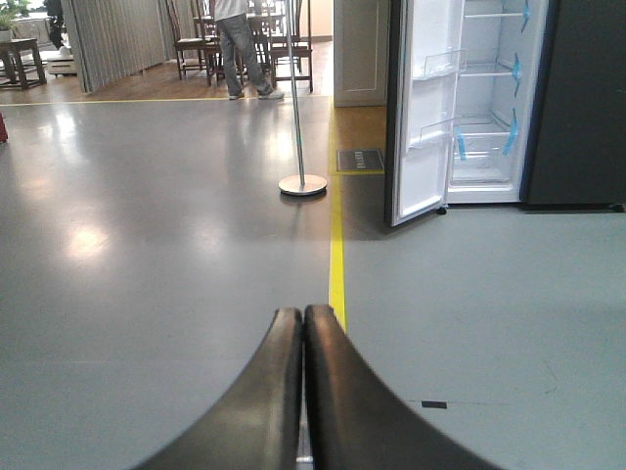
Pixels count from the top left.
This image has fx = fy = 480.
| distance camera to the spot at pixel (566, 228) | 83.4 inches. |
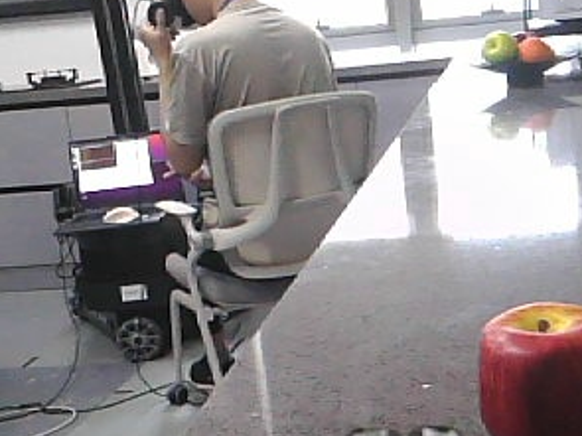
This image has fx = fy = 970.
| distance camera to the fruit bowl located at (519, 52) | 89.4 inches. |
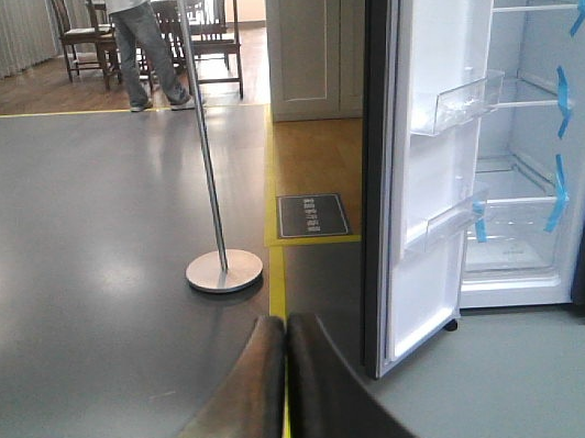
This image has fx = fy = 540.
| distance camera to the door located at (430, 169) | 47.8 inches. |
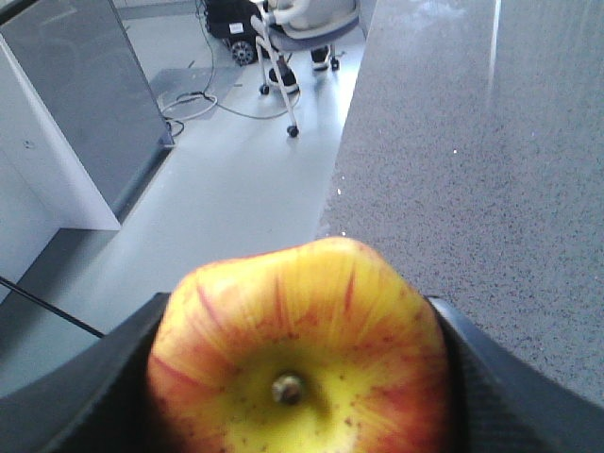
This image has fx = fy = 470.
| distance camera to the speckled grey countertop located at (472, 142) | 28.7 inches. |
